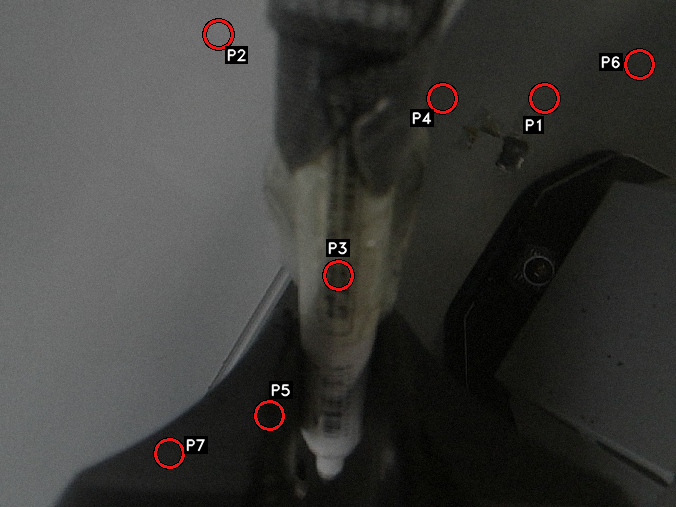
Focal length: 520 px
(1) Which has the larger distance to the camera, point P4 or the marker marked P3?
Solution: Point P4.
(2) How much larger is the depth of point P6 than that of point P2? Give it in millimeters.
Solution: Around 746 mm.
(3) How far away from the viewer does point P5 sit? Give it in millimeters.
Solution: Around 77 mm.
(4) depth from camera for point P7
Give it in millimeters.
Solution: Around 64 mm.
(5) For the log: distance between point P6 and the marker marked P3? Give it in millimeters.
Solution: Around 1157 mm.
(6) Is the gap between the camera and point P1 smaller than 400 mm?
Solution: No.
